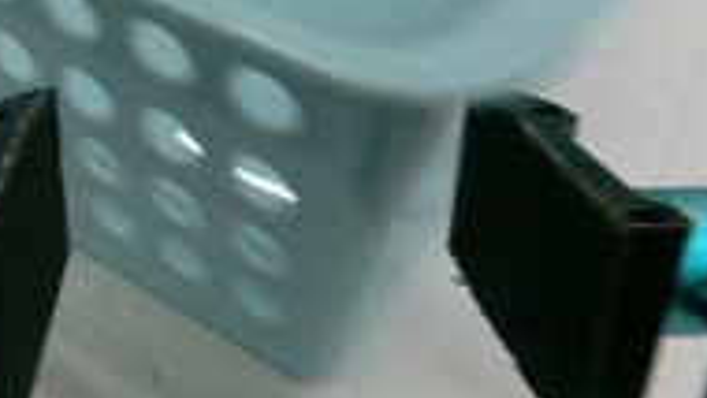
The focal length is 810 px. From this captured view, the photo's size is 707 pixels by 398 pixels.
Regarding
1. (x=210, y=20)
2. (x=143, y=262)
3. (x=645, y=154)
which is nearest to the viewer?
(x=210, y=20)

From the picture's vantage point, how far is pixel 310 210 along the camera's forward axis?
0.097m

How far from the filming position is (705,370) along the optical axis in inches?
6.21

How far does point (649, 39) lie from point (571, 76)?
2.8cm

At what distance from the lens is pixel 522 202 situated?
0.308 ft

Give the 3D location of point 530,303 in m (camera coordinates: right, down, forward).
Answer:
(0.019, 0.011, 0.093)

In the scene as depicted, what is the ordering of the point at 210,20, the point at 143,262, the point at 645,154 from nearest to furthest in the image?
the point at 210,20, the point at 143,262, the point at 645,154

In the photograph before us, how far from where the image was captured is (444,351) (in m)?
0.157

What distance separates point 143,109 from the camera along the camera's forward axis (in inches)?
3.90

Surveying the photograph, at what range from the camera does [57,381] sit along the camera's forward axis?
0.459 ft

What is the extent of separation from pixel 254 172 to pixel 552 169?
0.033m

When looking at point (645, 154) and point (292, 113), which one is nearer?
point (292, 113)

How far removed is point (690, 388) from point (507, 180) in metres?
0.079

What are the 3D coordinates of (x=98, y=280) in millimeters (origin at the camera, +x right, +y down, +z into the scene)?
(-50, 16, 154)

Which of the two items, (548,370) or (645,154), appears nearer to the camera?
(548,370)

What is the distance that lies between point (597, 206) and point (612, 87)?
14.0cm

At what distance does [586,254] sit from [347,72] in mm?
29

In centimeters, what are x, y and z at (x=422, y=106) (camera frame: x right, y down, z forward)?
(0.6, -0.9, 7.9)

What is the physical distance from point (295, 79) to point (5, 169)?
0.031 meters

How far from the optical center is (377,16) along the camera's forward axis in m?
0.219

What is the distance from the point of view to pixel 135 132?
0.104 metres

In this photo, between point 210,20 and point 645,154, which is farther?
point 645,154

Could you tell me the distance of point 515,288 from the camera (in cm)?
9.7
